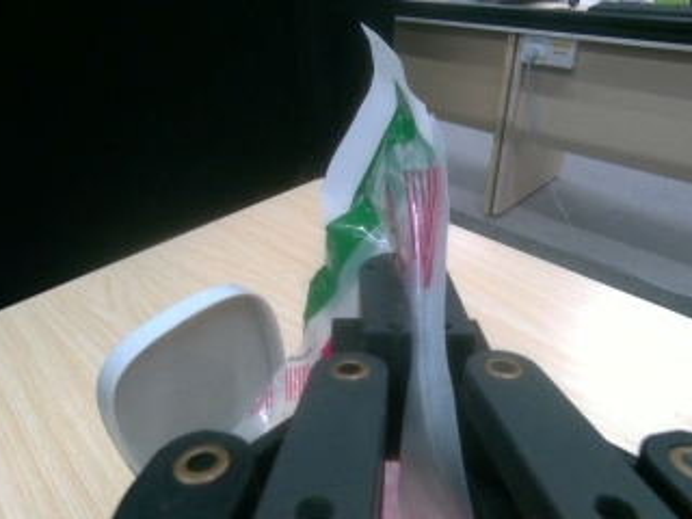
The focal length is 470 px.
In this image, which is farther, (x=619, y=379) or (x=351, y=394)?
(x=619, y=379)

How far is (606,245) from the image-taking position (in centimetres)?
175.2

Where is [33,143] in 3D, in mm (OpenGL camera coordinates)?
(-407, 151, -614)

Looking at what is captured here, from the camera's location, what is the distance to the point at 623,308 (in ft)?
1.43

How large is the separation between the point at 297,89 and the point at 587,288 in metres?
0.69

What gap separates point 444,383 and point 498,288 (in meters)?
0.41

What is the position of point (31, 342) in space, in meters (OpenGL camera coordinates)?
(-0.279, -0.074, -0.418)

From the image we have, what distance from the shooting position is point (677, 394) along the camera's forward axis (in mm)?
350

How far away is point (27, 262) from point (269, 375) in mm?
595

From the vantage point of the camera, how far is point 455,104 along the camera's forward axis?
5.892ft

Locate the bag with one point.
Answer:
(405,217)

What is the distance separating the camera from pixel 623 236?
179.3 cm

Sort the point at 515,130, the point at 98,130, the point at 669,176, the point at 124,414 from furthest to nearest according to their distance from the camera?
the point at 515,130
the point at 669,176
the point at 98,130
the point at 124,414

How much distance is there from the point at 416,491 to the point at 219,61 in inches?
32.26

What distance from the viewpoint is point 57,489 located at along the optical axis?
0.995 ft

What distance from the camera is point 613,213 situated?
6.380 ft

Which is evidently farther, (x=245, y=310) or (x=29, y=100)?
(x=29, y=100)

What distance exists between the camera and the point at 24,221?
0.63m
